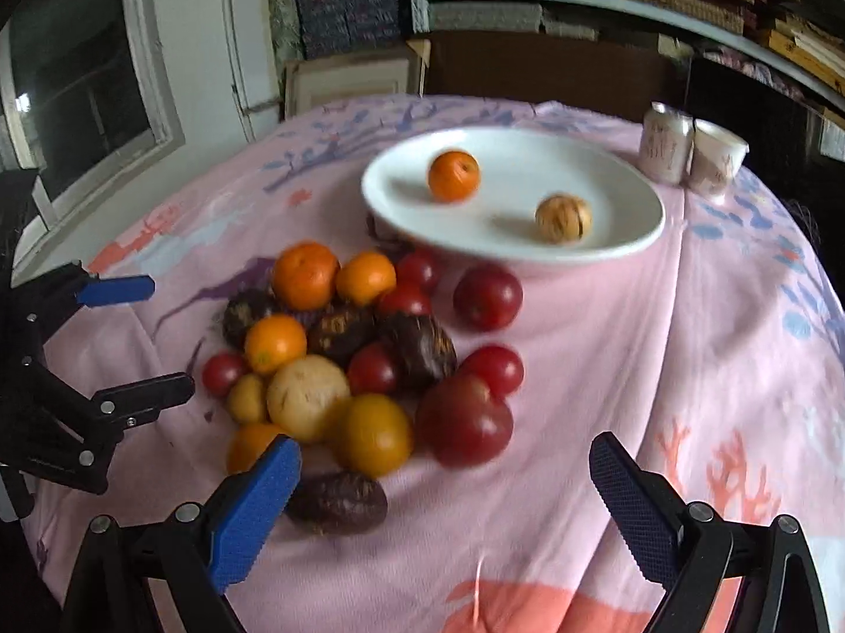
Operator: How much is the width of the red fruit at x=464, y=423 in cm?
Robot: For the red fruit at x=464, y=423, the width is 3.8 cm.
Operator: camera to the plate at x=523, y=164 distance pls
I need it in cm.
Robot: Along the camera's viewing axis, the plate at x=523, y=164 is 34.4 cm out.
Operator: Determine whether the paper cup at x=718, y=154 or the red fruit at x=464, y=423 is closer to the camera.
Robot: Of the red fruit at x=464, y=423 and the paper cup at x=718, y=154, the one nearer the lens is the red fruit.
